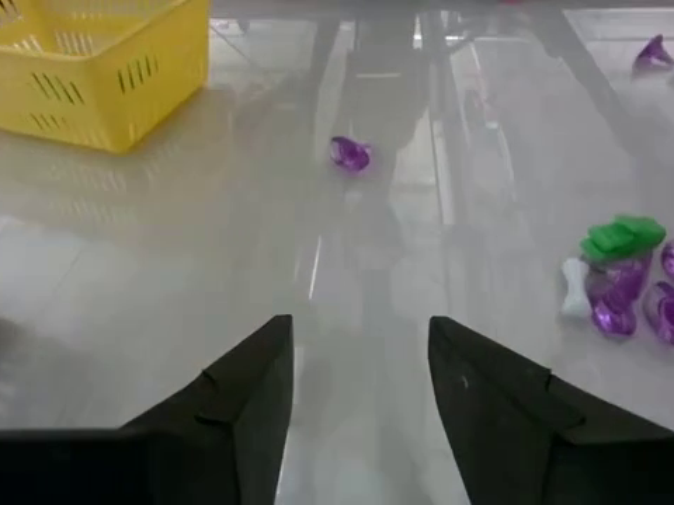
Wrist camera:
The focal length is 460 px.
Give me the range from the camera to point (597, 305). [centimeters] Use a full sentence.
Looking through the camera, point (597, 305) is about 16.0 cm away.
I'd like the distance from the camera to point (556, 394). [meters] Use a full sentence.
Point (556, 394) lies at roughly 0.069 m from the camera.
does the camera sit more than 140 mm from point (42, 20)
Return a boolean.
true
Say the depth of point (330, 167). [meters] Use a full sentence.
From the viewpoint of this photo, point (330, 167) is 0.223 m away.
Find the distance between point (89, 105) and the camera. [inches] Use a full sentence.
The range from the camera to point (89, 105) is 8.1 in.
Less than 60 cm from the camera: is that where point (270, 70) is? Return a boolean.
true
